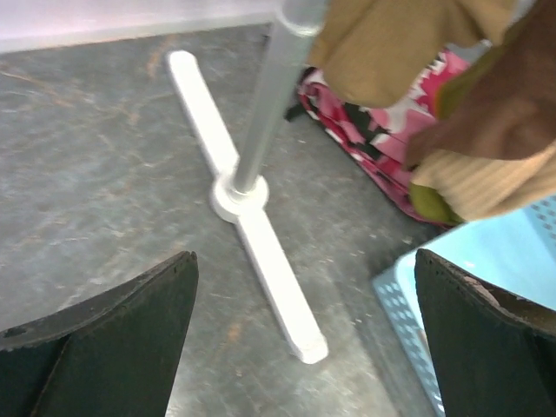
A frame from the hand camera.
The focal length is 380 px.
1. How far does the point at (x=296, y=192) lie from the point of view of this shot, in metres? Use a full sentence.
In camera coordinates, the point at (x=296, y=192) has a depth of 0.442 metres.
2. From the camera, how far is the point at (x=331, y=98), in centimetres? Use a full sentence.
The point at (x=331, y=98) appears at a camera distance of 42.8 centimetres.
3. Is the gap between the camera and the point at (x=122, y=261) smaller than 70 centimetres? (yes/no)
yes
